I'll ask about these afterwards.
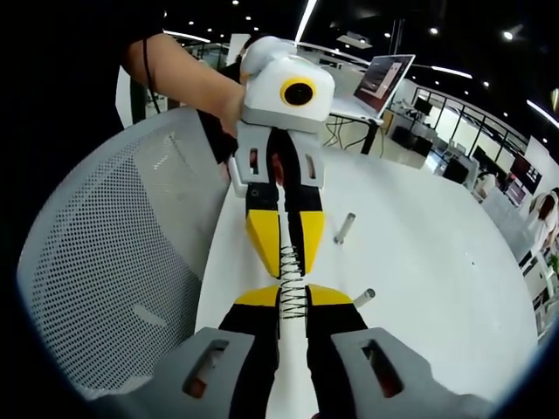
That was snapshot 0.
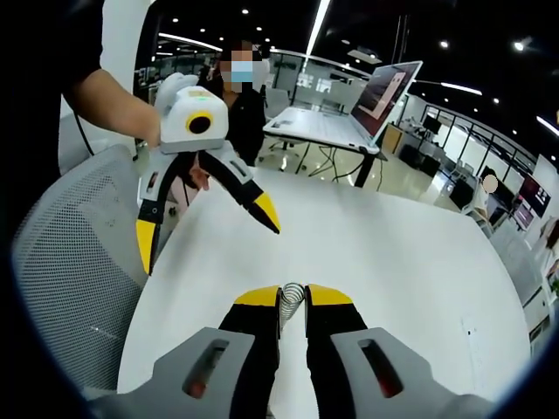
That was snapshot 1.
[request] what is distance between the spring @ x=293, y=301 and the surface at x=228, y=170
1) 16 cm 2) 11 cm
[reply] 1) 16 cm
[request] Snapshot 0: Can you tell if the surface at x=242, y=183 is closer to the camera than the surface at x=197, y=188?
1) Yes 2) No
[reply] 1) Yes
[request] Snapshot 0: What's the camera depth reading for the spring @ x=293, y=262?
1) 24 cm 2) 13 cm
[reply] 2) 13 cm
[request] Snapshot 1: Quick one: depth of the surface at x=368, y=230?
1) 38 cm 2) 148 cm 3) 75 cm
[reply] 1) 38 cm
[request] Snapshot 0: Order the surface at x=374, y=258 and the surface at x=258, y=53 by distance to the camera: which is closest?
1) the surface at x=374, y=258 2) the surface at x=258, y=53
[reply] 2) the surface at x=258, y=53
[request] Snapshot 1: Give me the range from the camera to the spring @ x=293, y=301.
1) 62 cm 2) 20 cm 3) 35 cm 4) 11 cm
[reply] 4) 11 cm
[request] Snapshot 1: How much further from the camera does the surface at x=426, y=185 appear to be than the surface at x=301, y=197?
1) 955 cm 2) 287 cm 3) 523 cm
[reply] 2) 287 cm
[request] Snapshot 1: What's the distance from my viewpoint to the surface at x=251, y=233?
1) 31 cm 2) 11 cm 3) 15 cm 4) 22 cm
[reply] 1) 31 cm
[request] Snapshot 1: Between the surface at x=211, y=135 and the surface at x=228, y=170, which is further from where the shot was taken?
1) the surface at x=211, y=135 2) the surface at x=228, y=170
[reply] 2) the surface at x=228, y=170
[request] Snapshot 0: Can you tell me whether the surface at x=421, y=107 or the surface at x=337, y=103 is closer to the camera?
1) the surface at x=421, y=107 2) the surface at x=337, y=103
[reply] 2) the surface at x=337, y=103
